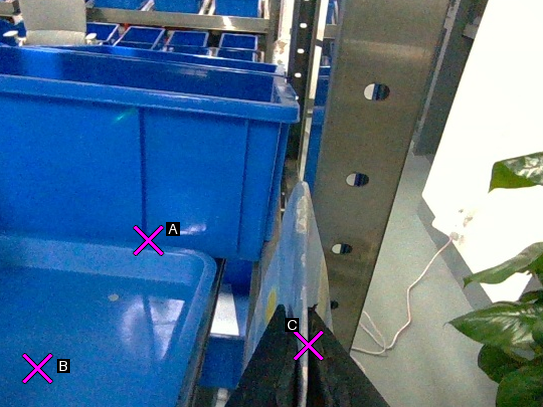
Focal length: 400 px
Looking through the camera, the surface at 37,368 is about 29cm away.
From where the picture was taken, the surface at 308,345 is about 8cm away.
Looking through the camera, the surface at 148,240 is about 42cm away.
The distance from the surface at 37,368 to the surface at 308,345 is 29cm.
